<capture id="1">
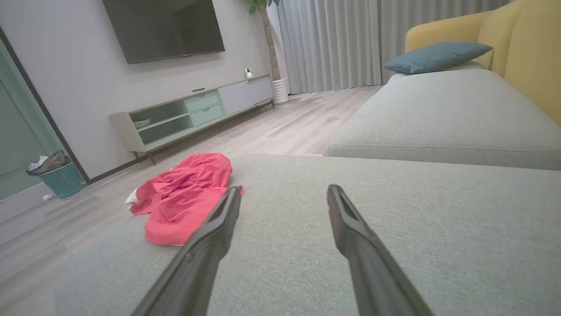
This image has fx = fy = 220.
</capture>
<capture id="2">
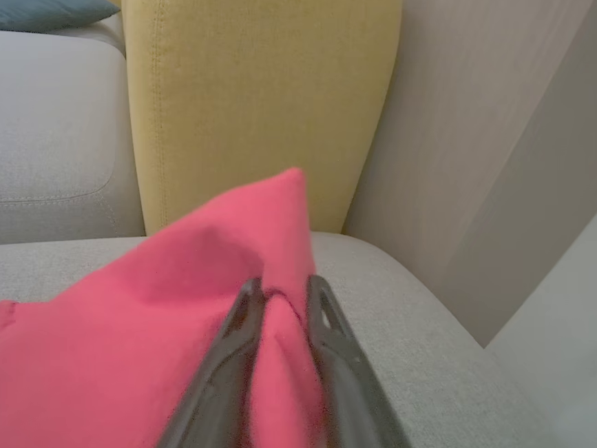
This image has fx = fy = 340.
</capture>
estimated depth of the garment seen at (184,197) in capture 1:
37 cm
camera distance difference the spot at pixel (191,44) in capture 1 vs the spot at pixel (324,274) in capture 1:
216 cm
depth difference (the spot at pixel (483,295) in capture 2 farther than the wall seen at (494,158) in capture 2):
6 cm
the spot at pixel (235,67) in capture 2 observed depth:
36 cm
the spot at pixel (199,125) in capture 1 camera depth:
230 cm
